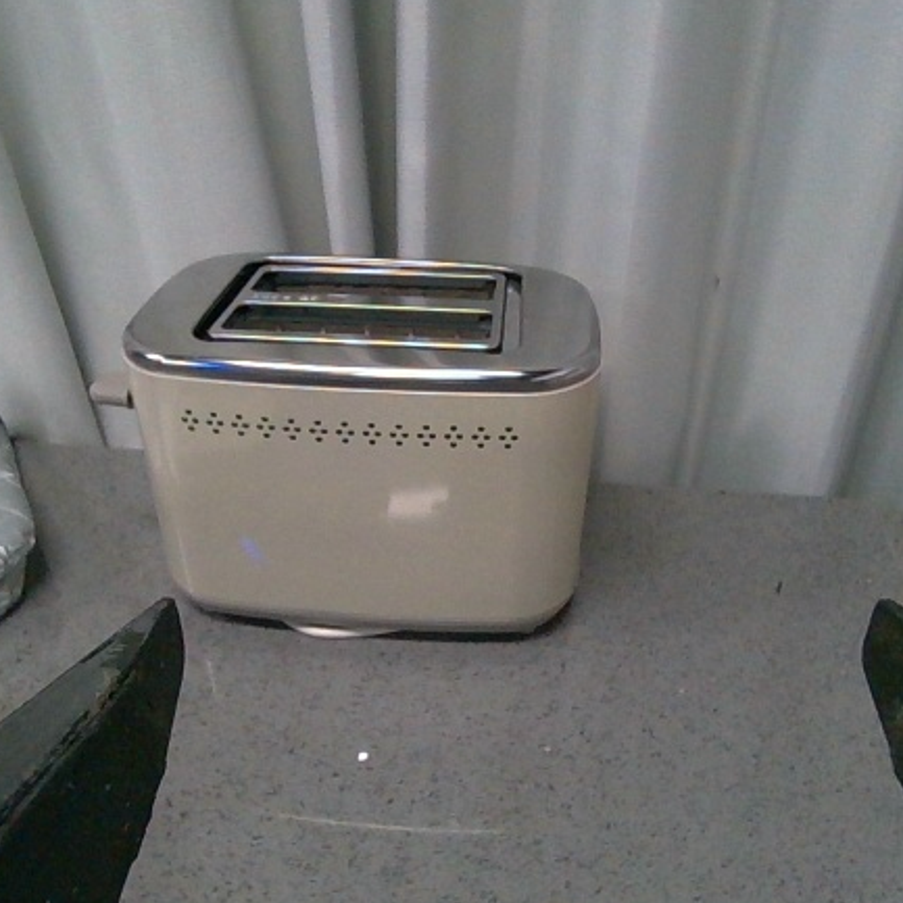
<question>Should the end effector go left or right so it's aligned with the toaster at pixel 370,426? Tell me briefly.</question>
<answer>It's left for the toaster at pixel 370,426.</answer>
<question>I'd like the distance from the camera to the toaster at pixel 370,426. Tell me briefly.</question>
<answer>The toaster at pixel 370,426 sits about 41.0 centimeters away.</answer>
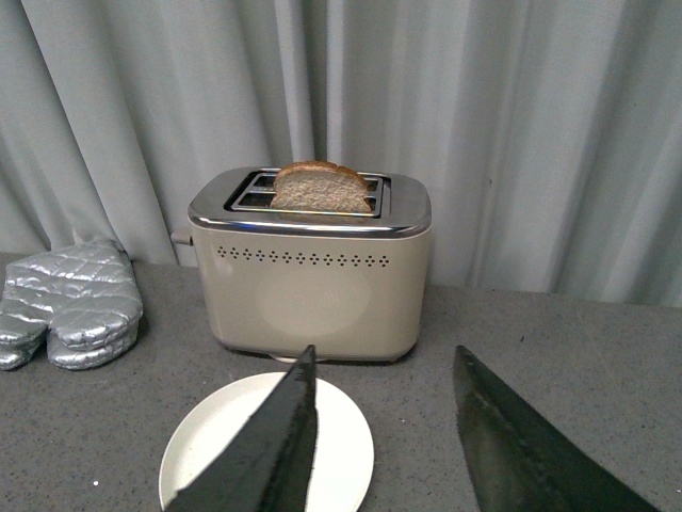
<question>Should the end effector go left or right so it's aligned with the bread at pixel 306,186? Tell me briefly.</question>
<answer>It's left for the bread at pixel 306,186.</answer>
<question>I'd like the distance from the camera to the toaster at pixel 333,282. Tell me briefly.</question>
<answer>The toaster at pixel 333,282 sits about 42.4 centimeters away.</answer>
